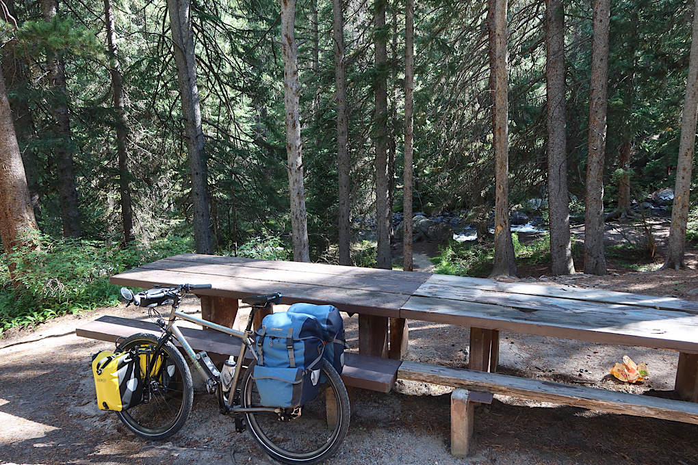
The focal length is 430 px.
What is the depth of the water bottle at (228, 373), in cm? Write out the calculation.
Endpoints: (233, 355), (223, 391)
Physical size ≈ 25.9 cm
Apparent size = √((233 - 223)² + (391 - 355)²) = 37 px
Distance from the camera = focal length · physical size / apparent size = 430 · 25.9 / 37 = 301.0 cm
